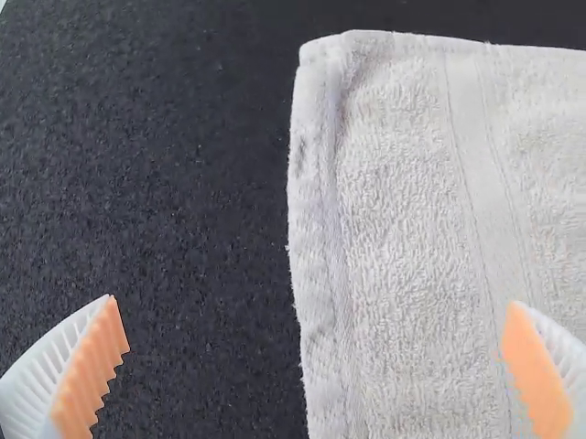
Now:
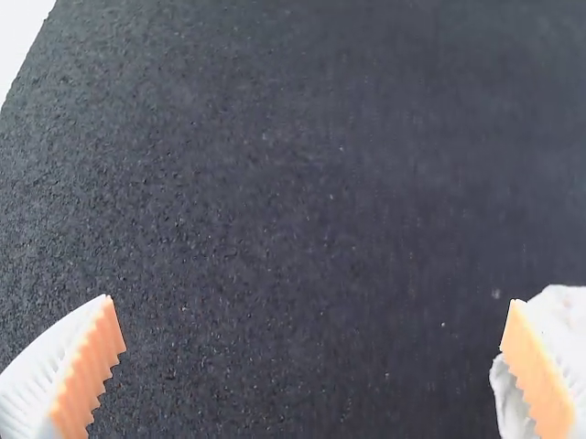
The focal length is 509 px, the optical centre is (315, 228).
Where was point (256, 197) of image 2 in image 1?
[203, 411]
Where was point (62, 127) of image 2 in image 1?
out of view
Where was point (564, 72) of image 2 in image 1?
out of view
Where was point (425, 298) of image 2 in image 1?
out of view
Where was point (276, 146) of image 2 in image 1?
[218, 325]
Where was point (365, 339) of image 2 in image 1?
out of view
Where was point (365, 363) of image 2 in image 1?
out of view
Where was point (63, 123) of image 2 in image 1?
out of view
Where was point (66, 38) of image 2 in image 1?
out of view
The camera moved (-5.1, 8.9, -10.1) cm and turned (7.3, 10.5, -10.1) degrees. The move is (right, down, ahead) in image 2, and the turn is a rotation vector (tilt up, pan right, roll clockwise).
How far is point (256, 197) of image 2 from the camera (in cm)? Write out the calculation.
Match in image 1: (203, 411)
Lens distortion: too large to triangulate
Depth by eye ≈ 24.4 cm
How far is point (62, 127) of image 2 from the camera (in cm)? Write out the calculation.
Match in image 1: out of view, so can't triangulate
Depth by eye ≈ 24.4 cm
